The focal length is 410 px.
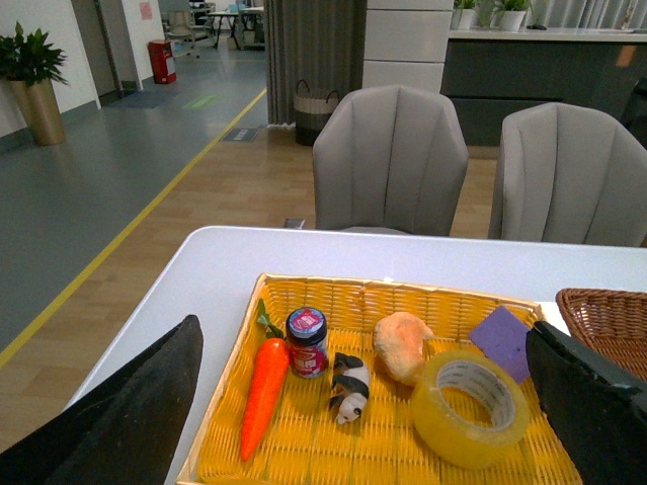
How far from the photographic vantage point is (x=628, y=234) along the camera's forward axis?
3.367 ft

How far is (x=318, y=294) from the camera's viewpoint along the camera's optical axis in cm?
55.8

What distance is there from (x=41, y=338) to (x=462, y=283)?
5.247ft

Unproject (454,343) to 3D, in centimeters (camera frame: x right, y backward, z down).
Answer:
(17.8, -54.7, 13.8)

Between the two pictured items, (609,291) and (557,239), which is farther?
(557,239)

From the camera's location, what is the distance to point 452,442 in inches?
15.08

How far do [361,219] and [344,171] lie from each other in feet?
0.536

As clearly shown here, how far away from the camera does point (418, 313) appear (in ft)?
1.822

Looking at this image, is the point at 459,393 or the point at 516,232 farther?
the point at 516,232

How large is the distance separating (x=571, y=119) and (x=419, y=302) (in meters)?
0.776

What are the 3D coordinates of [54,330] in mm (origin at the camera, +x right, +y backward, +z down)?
(-1059, -1571, 347)

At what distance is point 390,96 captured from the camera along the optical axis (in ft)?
3.441

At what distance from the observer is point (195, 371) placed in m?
0.097

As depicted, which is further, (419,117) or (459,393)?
(419,117)

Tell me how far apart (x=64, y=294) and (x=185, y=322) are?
78.45 inches

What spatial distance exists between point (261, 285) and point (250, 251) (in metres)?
0.232

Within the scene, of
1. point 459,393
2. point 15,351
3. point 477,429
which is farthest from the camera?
point 15,351

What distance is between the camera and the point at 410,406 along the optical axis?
0.442 meters

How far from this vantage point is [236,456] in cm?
40.0

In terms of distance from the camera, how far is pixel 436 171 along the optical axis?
1.053m

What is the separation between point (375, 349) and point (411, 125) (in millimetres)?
726

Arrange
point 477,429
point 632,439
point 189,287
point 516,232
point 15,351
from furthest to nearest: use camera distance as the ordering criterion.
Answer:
1. point 15,351
2. point 516,232
3. point 189,287
4. point 477,429
5. point 632,439

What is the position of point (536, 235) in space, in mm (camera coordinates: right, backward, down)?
(562, -1062, -18)
